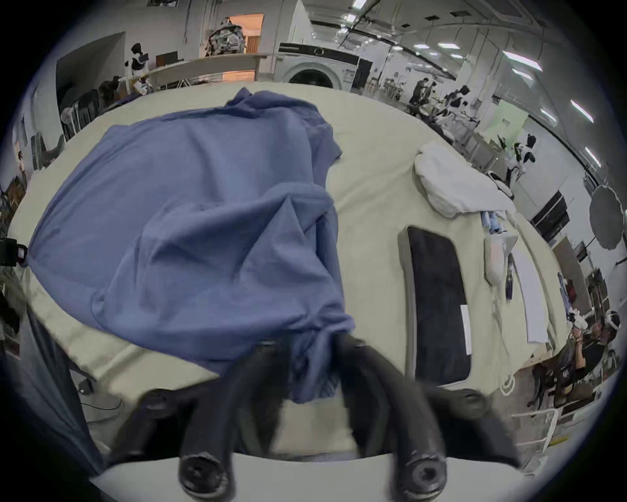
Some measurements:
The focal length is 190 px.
Q1. please estimate depth for the point at 435,321
Measure in cm.
A1. 13.9 cm from the camera.

Q2. From the camera, how far is the point at 322,273, in cm?
A2. About 11.5 cm from the camera.

Q3. Depth to the point at 308,409, please. Measure in cm.
A3. Looks like 10.0 cm.

Q4. Measure the straight-line distance from the point at 435,321 to the point at 336,411. Measure in cm.
A4. I get 11.5 cm.

